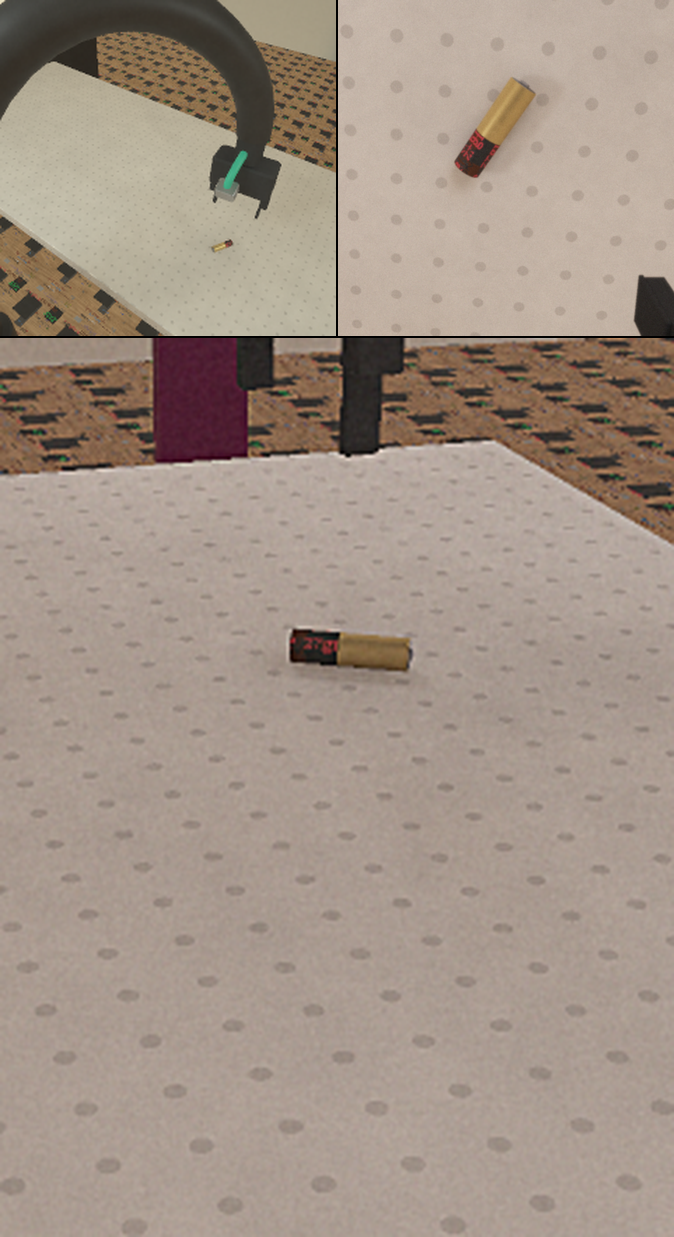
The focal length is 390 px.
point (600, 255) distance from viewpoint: 22 cm
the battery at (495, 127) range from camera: 18 cm
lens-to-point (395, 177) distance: 21 cm
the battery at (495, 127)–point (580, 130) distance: 4 cm
